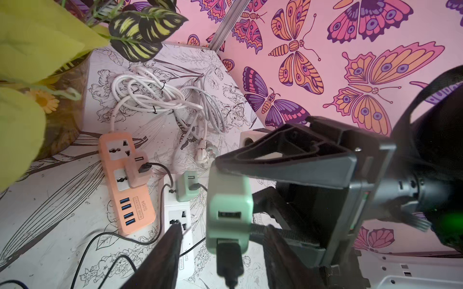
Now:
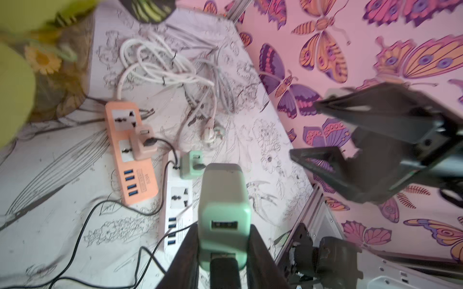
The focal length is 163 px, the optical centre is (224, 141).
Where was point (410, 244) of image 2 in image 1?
[413, 241]
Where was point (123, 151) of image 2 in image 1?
[118, 180]
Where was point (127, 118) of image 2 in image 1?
[121, 147]
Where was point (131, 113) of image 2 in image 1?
[124, 143]
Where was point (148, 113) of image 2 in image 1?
[141, 141]
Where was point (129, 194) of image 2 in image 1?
[126, 223]
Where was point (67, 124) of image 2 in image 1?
[62, 160]
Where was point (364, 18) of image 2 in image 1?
[329, 38]
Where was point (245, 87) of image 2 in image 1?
[232, 107]
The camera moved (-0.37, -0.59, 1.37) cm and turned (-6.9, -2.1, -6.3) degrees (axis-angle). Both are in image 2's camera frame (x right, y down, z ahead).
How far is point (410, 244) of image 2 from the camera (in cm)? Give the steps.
Same point in image 1: (413, 241)
Lens distortion: small, but non-square pixels can throw off triangulation
Depth ≈ 51.8 cm
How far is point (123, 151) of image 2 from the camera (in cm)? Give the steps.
Same point in image 1: (118, 180)
Lens distortion: small
Without the rotation = (118, 180) rotated by (6.9, 2.1, 6.3) degrees = (126, 148)
Disparity in x = 126 - 123 = 3 px, too small to triangulate
Depth ≈ 25.6 cm
